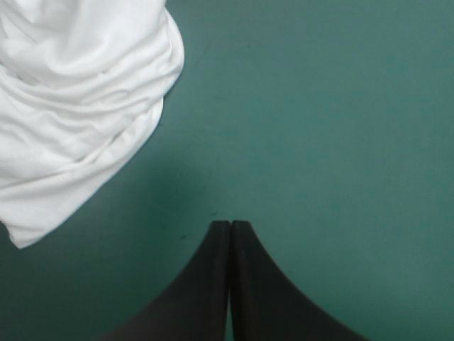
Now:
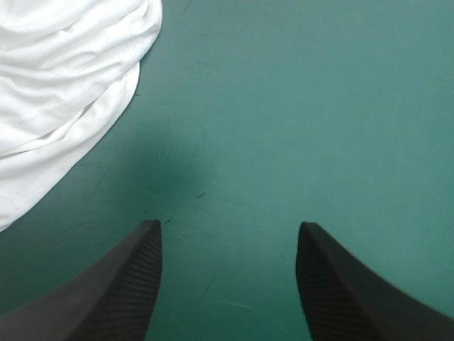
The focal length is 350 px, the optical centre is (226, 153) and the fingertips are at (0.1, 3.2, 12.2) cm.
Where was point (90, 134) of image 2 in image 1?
[118, 159]
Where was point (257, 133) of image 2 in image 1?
[265, 159]
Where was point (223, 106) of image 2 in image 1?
[236, 135]
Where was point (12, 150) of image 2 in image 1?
[50, 172]
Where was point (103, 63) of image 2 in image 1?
[133, 99]
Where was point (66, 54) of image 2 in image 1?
[103, 92]
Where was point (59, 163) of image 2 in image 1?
[89, 183]
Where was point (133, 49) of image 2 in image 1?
[159, 87]
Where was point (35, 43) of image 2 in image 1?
[78, 83]
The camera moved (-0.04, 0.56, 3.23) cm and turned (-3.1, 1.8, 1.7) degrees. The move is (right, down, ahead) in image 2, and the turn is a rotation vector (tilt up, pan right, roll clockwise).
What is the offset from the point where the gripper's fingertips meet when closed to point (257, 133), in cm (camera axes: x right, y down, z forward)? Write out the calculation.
Same point in image 1: (265, 159)
Lens distortion: small
Corrected for the turn = (265, 159) rotated by (3.1, -1.8, -1.7) degrees = (254, 139)
Shift in y = 139 - 133 = 6 px, too small to triangulate
Estimated depth ≈ 28.3 cm
Right of the camera = (x - centre x) * depth / focal length = (257 - 226) * 28.3 / 350 = 2.5 cm
Down from the camera = (y - centre y) * depth / focal length = (133 - 153) * 28.3 / 350 = -1.6 cm
From the fingertips = (right, down, depth) - fingertips = (2.5, -1.6, 28.3) - (0.1, 3.2, 12.2) = (2.4, -4.8, 16.1) cm
If I closed now, would that point be between the fingertips? no
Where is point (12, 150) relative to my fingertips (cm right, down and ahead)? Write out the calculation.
Same point in image 1: (50, 172)
Lens distortion: small
Corrected for the turn = (50, 172) rotated by (3.1, -1.8, -1.7) degrees = (37, 159)
Shift in x = 37 - 12 = 25 px
Pixels from centre = 37 - 226 = -189 px
Depth = (focal length * move right - pixels from centre * move ahead) / shift = (350 * (-0.04) - (-189) * 3.23) / 25 = (-14 - (-610.47)) / 25 = 596.47 / 25 = 23.9 cm
Right of the camera ≈ -14.5 cm
Down from the camera ≈ -0.2 cm
From the fingertips = (right, down, depth) - fingertips = (-14.5, -0.2, 23.9) - (0.1, 3.2, 12.2) = (-14.6, -3.4, 11.7) cm
If I closed now, would that point be between the fingertips? no
